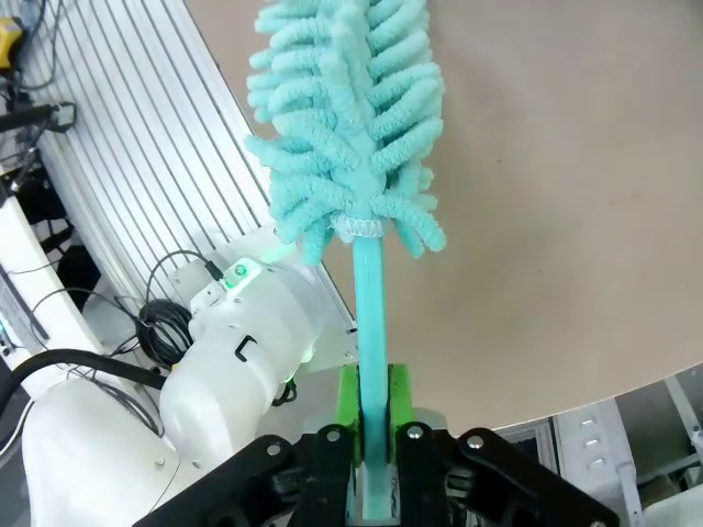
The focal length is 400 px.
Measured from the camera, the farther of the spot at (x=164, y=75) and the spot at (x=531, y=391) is the spot at (x=164, y=75).
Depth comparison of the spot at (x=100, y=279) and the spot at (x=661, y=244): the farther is the spot at (x=100, y=279).
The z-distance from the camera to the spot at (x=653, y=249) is 281 mm.
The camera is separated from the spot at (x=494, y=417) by 405 mm.
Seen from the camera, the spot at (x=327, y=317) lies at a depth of 557 mm.
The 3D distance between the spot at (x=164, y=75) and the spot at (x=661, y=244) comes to 618 mm.
